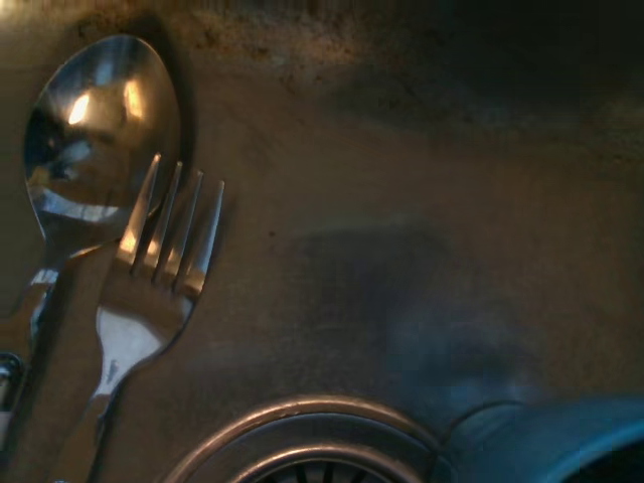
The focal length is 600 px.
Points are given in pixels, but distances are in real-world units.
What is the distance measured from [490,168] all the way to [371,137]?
4.0cm

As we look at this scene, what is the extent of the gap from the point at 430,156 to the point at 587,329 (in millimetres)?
75

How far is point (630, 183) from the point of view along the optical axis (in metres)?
0.20

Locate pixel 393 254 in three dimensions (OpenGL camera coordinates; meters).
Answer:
(0.020, -0.003, -0.194)

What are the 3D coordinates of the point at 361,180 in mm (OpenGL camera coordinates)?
(10, 21, -195)

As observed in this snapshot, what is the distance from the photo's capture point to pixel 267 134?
0.637 ft

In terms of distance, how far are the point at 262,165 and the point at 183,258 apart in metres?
0.04

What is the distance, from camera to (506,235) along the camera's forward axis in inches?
7.73

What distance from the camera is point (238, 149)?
0.635 feet

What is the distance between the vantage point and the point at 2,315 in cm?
18.6

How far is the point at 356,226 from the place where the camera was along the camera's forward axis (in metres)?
0.19

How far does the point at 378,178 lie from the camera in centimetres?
19.5

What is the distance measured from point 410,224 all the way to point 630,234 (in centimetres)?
7.2

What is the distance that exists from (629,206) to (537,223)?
0.03 metres

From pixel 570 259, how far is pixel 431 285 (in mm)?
46

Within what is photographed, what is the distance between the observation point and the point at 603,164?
0.20 metres

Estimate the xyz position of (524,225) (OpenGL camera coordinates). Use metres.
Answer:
(0.063, 0.006, -0.197)

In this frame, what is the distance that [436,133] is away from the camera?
0.644 ft
